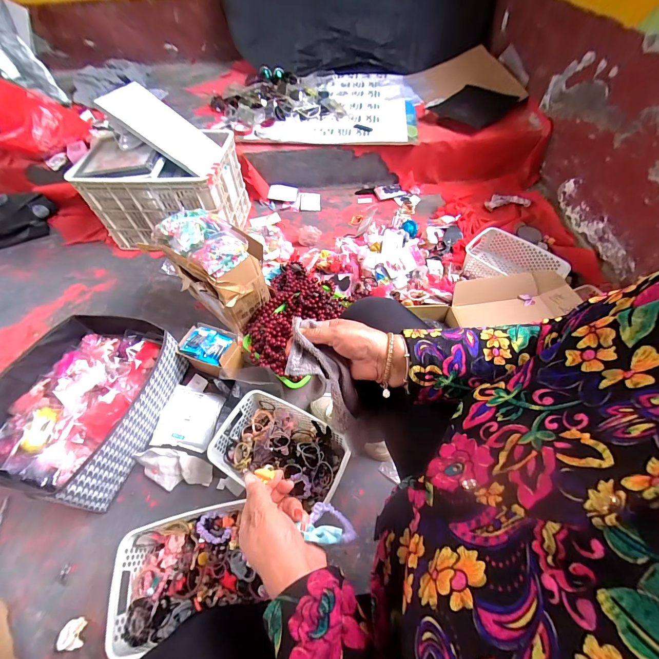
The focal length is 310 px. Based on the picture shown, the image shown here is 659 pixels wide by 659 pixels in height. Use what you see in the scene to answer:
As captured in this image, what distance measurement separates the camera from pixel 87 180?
3.404 ft

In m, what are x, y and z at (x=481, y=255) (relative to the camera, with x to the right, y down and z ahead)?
(0.581, -0.282, 1.179)

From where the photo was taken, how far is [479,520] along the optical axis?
0.205m

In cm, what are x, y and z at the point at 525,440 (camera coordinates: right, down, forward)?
(14.1, 7.9, 22.1)

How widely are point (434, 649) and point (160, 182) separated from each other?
1249 millimetres

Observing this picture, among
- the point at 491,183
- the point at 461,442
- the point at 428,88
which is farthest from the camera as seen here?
the point at 428,88

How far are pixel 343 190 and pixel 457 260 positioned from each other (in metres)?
0.659

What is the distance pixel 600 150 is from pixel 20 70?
264.7 cm

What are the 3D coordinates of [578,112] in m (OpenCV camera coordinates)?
(0.956, -0.833, 1.183)

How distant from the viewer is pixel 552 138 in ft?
4.328

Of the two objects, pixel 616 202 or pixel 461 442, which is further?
pixel 616 202

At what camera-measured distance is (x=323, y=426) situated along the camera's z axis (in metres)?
0.727

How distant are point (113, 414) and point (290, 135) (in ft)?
4.349

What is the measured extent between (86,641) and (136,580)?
14.4 cm

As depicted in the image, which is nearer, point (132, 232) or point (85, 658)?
point (85, 658)

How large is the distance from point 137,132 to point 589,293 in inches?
62.58

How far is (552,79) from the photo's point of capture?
4.089ft

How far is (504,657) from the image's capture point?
15.0 cm

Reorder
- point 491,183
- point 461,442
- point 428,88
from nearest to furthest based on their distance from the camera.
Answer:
point 461,442
point 491,183
point 428,88

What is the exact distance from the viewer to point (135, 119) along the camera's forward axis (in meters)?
1.051

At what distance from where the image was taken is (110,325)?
873mm

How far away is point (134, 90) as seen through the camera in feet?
3.569

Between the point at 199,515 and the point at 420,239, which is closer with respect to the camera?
the point at 199,515
